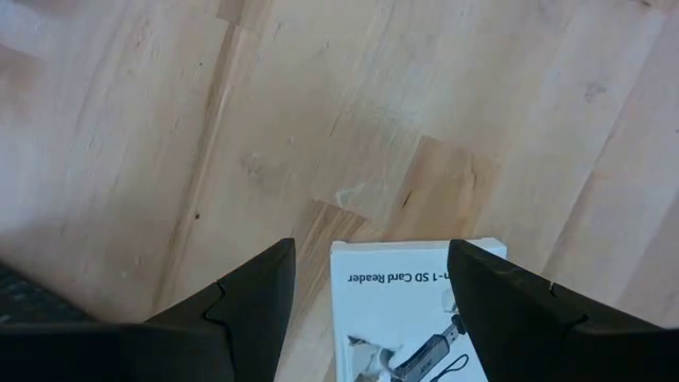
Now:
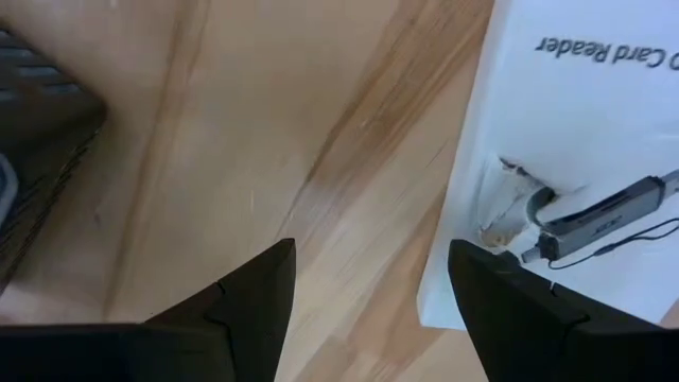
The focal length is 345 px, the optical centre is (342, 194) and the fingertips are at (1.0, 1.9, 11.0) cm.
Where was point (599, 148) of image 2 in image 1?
[401, 323]
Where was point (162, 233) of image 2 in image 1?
out of view
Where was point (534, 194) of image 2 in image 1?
[380, 352]
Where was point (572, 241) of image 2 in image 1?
[411, 378]
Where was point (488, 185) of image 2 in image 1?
[349, 353]
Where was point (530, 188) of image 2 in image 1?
[376, 349]
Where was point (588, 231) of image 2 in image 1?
[417, 371]
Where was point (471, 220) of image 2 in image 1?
[346, 376]
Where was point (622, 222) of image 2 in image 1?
[433, 363]
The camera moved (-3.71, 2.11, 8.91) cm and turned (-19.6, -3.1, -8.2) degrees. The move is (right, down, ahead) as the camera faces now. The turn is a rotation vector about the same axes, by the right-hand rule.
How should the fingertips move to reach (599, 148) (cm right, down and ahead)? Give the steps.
Same point in image 1: (401, 323)
Lens distortion: small
With the camera's turn undone = (401, 323) rotated by (19.6, 3.1, 8.2) degrees = (406, 208)
Parallax in x = 406 − 599 = -193 px
Pixels from centre = 406 − 342 = 64 px
Depth = (focal length × move right − pixels from centre × move ahead) / parallax = (345 × (-3.71) − 64 × 8.91) / (-193) = (-1279.95 − 570.24) / (-193) = -1850.19 / (-193) = 9.6 cm
Right of the camera ≈ 7.3 cm
Down from the camera ≈ -1.3 cm
Offset = (right, down, depth) − fingertips = (7.3, -1.3, 9.6) − (1.0, 1.9, 11.0) = (6.3, -3.2, -1.4) cm
Is that point where the fingertips would close? no
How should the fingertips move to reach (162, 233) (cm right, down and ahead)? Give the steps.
Same point in image 1: out of view, so can't triangulate
Estimated depth ≈ 13.7 cm
Right of the camera = (x − centre x) × depth / focal length = (162 − 342) × 13.7 / 345 = -7.1 cm
Down from the camera = (y − centre y) × depth / focal length = (233 − 194) × 13.7 / 345 = 1.5 cm
Offset = (right, down, depth) − fingertips = (-7.1, 1.5, 13.7) − (1.0, 1.9, 11.0) = (-8.1, -0.4, 2.7) cm
Is that point where the fingertips would close? no
